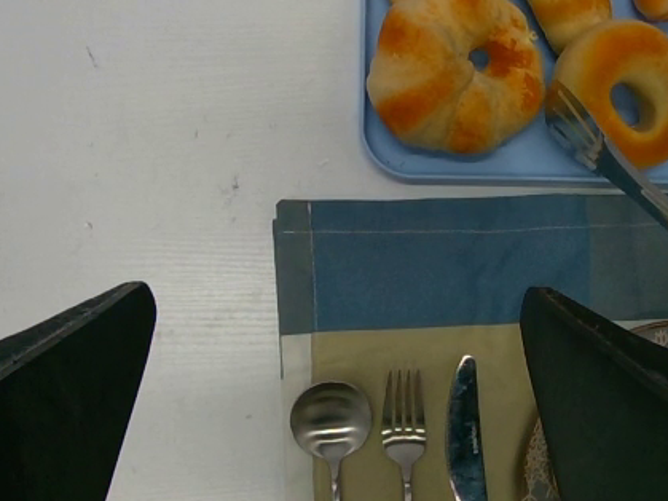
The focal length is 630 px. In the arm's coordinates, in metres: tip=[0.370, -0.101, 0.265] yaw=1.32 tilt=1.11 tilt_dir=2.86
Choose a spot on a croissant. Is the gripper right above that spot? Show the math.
Croissant: pixel (439, 104)
Going straight down, the gripper lands at: (327, 344)
Error right in the picture ≈ 0.063 m
Error up in the picture ≈ 0.136 m
Picture right, in the arm's axes = (cos(yaw), sin(yaw)) = (cos(1.32), sin(1.32)) = (0.248, 0.969)
Picture up, in the arm's axes = (-sin(yaw), cos(yaw)) = (-0.969, 0.248)
Move = error right × picture right + error up × picture up = 0.063 × (0.248, 0.969) + 0.136 × (-0.969, 0.248) = (-0.116, 0.095) m
New position = tip + move = (0.370, -0.101) + (-0.116, 0.095) = (0.254, -0.006) m
Distance to move = √((-0.116)² + 0.095²) = 0.150 m
Lined up (within 0.02 m)? 0.150 ≥ 0.02, so no
